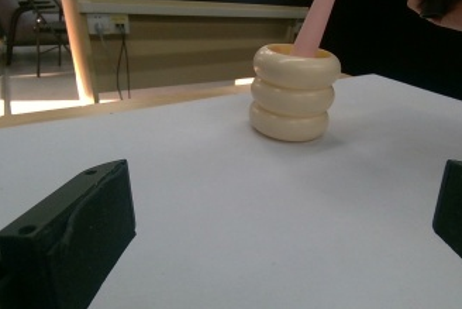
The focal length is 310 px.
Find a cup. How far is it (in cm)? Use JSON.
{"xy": [290, 88], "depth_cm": 34.1}
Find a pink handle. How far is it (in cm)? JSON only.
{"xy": [307, 41], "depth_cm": 34.6}
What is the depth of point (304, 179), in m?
0.31
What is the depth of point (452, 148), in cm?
40.0
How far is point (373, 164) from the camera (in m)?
0.34
